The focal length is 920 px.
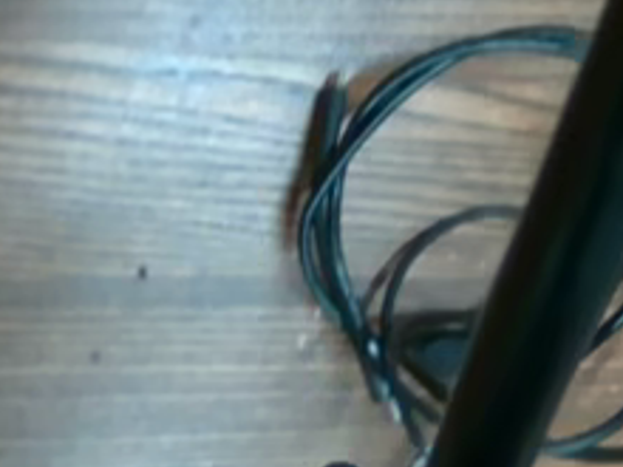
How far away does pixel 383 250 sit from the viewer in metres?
0.326

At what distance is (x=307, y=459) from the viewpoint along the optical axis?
1.072 feet

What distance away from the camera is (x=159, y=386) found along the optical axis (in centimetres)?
30.9

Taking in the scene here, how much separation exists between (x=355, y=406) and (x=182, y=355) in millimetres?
65

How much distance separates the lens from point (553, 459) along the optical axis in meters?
0.356

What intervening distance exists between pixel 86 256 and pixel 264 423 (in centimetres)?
8.3

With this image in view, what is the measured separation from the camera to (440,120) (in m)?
0.327

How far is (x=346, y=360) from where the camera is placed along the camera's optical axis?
327mm

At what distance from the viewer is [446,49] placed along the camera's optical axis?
12.73 inches

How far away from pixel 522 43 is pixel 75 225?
16.9 centimetres

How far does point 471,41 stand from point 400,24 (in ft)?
0.090

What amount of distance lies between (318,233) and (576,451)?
140mm

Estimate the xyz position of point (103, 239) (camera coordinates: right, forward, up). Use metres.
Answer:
(-0.065, 0.299, -0.001)

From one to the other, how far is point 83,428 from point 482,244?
0.151 m

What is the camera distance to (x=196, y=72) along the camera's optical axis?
11.84 inches

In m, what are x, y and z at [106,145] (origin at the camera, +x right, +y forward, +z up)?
(-0.064, 0.296, 0.028)

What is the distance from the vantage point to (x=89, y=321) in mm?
301

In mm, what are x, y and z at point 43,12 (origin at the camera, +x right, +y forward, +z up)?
(-81, 286, 68)
